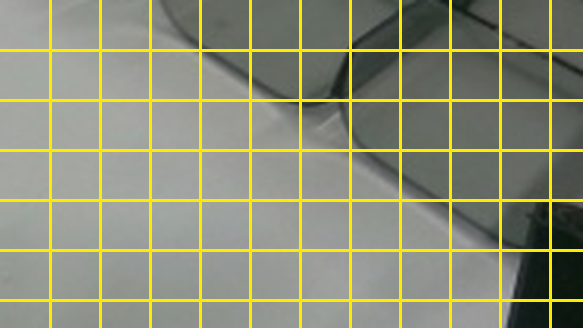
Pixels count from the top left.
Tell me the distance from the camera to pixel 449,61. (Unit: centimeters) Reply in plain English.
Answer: The depth of pixel 449,61 is 14.4 cm.
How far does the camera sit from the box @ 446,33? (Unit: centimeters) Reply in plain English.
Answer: The distance between the lens and the box @ 446,33 is 14.1 cm.
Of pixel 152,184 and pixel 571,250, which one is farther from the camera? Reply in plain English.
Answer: Looking at pixel 571,250 and pixel 152,184, the one further back is pixel 152,184.
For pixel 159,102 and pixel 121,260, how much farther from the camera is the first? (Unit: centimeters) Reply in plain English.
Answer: Compared with pixel 121,260, pixel 159,102 is farther from the lens by 3.4 cm.
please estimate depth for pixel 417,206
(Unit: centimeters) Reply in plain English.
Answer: Measured from the camera, pixel 417,206 is 16.4 cm away.
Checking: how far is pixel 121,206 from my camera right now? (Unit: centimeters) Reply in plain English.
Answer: The distance between the camera and pixel 121,206 comes out to 14.7 cm.
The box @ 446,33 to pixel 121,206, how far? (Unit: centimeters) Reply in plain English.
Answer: Measured in 3D, the distance from the box @ 446,33 to pixel 121,206 is 7.4 cm.
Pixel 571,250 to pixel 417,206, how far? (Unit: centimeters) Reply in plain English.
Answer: Pixel 571,250 and pixel 417,206 are 7.5 cm apart.
